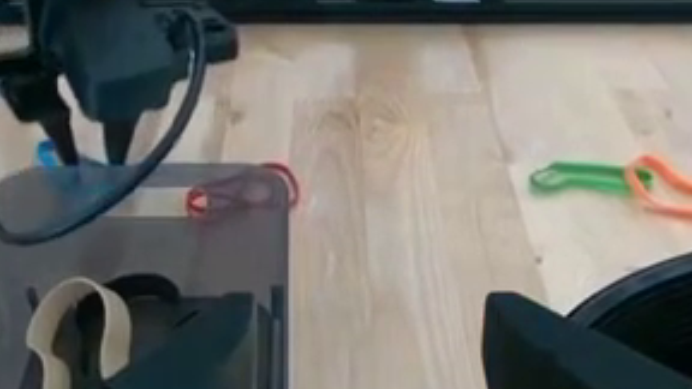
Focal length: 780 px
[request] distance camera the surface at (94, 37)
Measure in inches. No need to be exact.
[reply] 15 inches.
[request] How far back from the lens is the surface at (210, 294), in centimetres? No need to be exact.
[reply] I'd say 41 centimetres.
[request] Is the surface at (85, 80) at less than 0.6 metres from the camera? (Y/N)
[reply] Y
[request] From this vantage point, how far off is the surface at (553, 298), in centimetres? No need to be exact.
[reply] The camera is 42 centimetres from the surface at (553, 298).
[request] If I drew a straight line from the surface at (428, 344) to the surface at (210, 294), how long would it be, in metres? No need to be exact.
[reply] Around 0.12 metres.
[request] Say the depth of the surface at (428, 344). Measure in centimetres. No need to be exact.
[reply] The surface at (428, 344) sits about 39 centimetres away.
